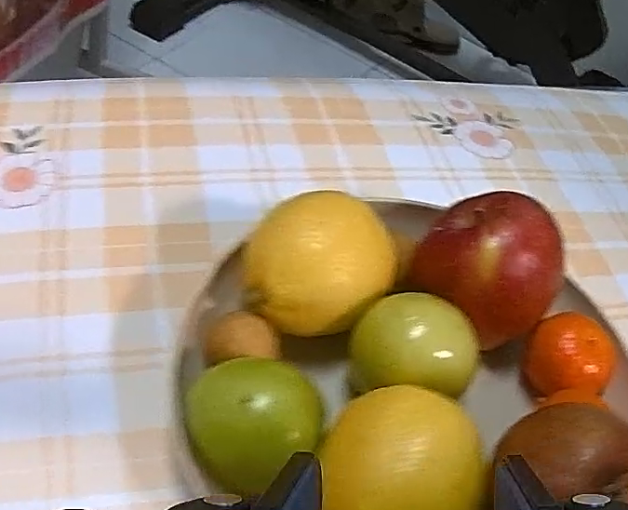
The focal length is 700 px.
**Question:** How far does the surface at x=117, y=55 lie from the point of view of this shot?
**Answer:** It's about 1200 mm away.

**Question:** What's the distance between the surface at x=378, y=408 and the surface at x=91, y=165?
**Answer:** Just about 203 mm.

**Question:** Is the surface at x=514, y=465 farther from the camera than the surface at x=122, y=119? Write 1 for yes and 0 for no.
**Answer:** 0

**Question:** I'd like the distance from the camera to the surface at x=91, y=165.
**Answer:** I'd estimate 336 mm.

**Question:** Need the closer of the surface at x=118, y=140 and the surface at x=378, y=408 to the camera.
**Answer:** I'd say the surface at x=378, y=408.

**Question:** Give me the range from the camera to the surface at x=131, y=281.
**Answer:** Roughly 293 mm.

